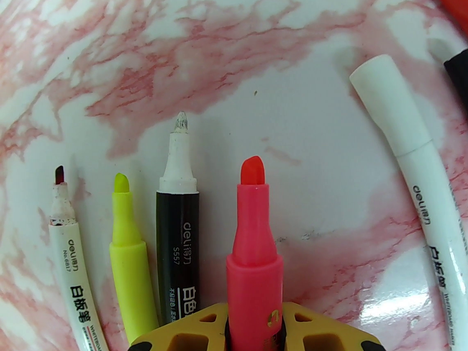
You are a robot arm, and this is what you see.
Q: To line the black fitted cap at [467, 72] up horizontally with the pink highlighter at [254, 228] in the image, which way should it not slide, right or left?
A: right
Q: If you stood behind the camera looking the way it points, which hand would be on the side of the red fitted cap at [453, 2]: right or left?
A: right
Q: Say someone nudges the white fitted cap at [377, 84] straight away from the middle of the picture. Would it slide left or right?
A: right
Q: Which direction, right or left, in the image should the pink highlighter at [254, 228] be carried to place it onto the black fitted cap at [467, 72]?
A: right
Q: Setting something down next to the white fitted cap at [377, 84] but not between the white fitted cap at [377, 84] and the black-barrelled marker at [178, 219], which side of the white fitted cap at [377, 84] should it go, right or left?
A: right
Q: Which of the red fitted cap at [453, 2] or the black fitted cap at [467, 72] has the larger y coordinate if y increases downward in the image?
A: the black fitted cap
